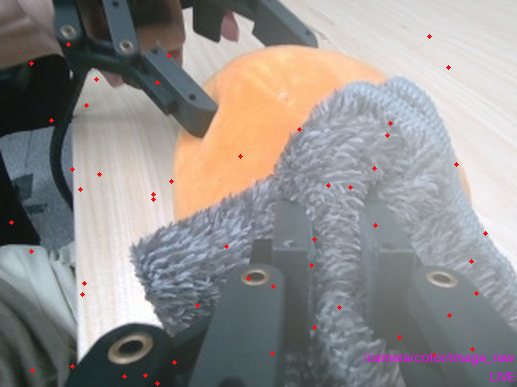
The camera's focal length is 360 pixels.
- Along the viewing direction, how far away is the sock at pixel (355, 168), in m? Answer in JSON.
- {"answer_m": 0.086}
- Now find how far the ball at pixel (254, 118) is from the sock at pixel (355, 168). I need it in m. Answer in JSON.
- {"answer_m": 0.056}
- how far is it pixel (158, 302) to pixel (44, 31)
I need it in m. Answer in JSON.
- {"answer_m": 0.238}
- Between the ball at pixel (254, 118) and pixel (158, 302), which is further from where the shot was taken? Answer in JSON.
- {"answer": "ball at pixel (254, 118)"}
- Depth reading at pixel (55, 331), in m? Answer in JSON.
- {"answer_m": 0.297}
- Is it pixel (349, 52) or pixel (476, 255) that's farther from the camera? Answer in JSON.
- {"answer": "pixel (349, 52)"}
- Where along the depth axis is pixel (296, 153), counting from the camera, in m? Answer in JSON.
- {"answer_m": 0.090}
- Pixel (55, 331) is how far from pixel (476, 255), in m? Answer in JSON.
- {"answer_m": 0.314}
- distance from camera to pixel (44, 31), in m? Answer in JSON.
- {"answer_m": 0.248}
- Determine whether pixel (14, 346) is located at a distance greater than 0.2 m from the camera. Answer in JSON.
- {"answer": true}
